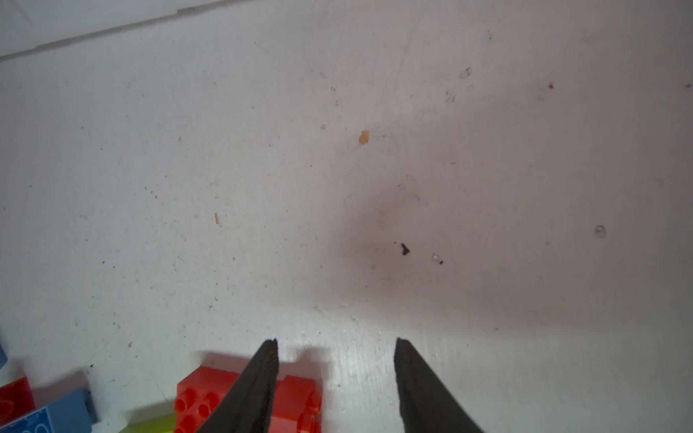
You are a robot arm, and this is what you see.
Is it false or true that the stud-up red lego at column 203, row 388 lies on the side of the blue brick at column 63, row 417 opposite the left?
true
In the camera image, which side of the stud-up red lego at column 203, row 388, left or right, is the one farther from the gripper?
left
